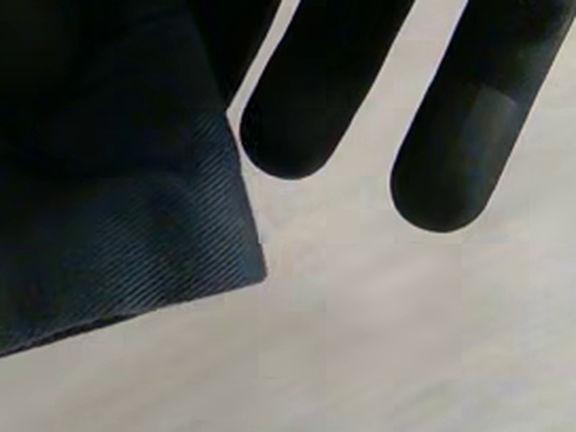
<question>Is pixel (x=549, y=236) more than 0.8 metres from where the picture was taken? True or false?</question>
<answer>false</answer>
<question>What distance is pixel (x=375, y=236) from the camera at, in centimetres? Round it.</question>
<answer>48</answer>
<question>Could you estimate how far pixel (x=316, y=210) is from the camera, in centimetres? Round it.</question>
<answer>47</answer>
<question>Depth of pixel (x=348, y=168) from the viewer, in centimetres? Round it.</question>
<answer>48</answer>
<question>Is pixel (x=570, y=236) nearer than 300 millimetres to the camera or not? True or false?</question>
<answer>false</answer>
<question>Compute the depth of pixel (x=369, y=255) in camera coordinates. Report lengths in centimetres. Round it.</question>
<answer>48</answer>
